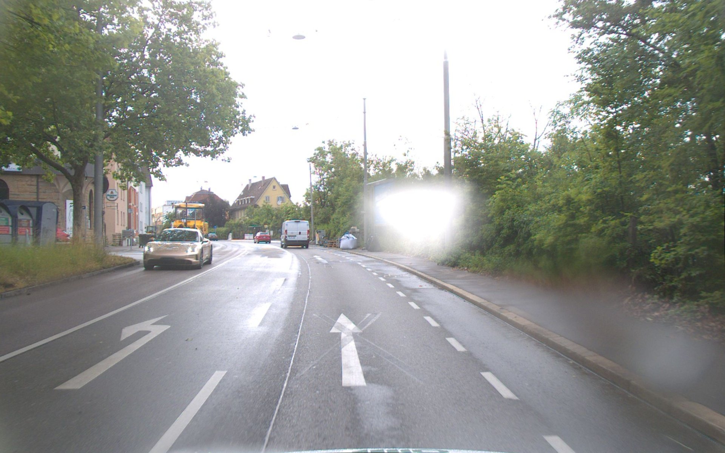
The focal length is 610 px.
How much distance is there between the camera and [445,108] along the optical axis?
22.5 metres

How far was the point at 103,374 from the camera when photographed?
6.42m

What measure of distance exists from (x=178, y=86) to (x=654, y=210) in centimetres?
1719

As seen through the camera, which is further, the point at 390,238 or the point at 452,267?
the point at 390,238

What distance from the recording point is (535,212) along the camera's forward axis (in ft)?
50.9

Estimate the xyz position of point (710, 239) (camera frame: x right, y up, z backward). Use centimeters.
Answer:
(462, -22, -824)

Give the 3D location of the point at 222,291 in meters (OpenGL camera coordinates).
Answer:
(-3.55, -1.58, -14.80)

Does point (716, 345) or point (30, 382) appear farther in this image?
point (716, 345)

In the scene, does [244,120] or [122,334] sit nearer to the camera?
[122,334]

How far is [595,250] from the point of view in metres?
11.2

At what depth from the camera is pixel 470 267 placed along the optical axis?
19109mm

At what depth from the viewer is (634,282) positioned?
11772mm

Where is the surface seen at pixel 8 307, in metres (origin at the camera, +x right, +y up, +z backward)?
(-6.93, -1.55, -11.73)

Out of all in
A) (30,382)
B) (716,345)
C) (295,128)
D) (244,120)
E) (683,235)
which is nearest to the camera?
(30,382)

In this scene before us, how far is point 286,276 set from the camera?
18.7m

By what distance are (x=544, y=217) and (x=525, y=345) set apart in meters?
7.22

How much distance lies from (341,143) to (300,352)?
66.3 meters

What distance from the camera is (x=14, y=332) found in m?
9.10

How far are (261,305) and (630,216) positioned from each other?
702cm

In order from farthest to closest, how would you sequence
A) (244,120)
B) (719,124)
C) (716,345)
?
(244,120) > (719,124) > (716,345)

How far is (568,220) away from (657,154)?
2.08 meters

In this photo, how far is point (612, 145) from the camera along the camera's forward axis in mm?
13836

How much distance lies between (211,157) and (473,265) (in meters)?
12.0
